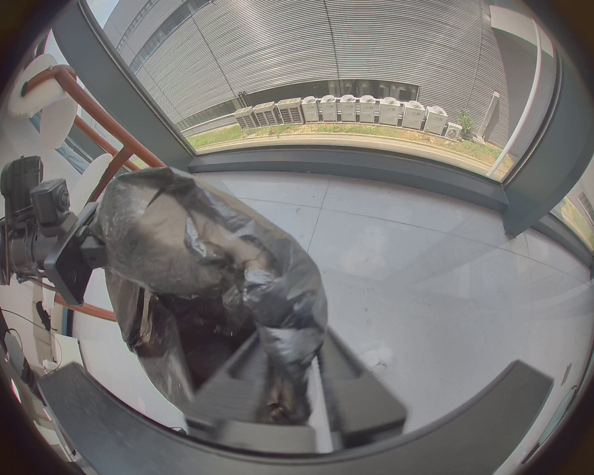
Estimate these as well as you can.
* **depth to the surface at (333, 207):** 47.1 cm
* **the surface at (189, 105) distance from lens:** 47.4 cm
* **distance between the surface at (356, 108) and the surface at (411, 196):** 31.1 cm
